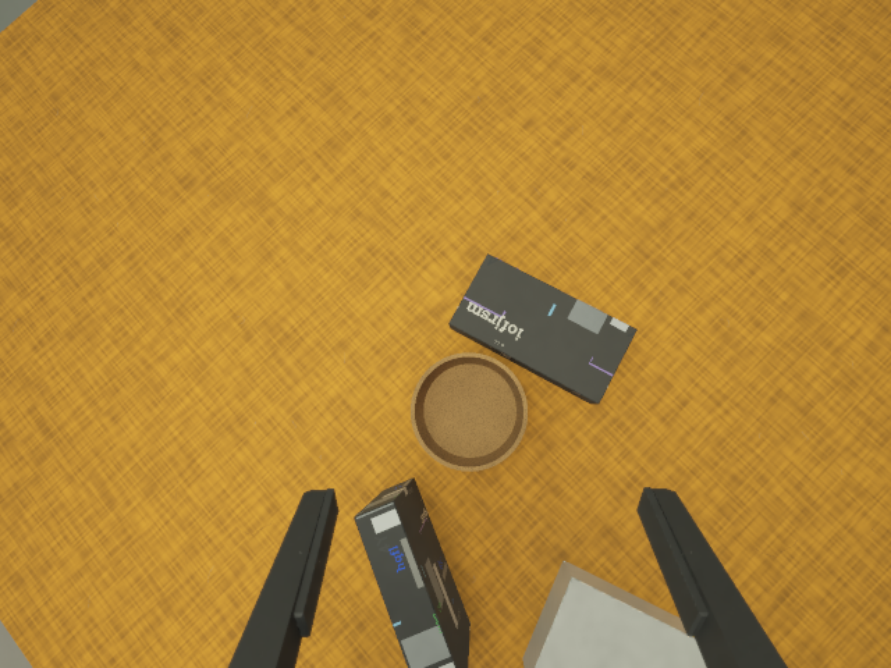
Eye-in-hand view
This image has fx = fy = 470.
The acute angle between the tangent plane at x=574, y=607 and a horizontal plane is 0°.
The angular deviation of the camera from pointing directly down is 9°.
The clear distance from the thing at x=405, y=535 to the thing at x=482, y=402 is 1.2 inches.
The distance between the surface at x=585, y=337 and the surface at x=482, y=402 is 4.2 inches.
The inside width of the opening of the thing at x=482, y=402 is 3.5 inches.
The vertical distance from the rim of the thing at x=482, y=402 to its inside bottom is 1.6 inches.
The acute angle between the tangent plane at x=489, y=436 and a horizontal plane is 0°.
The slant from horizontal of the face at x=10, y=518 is 0°.
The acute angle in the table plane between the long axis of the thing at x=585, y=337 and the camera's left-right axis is 29°.
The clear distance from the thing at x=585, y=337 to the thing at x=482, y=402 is 0.4 inches.
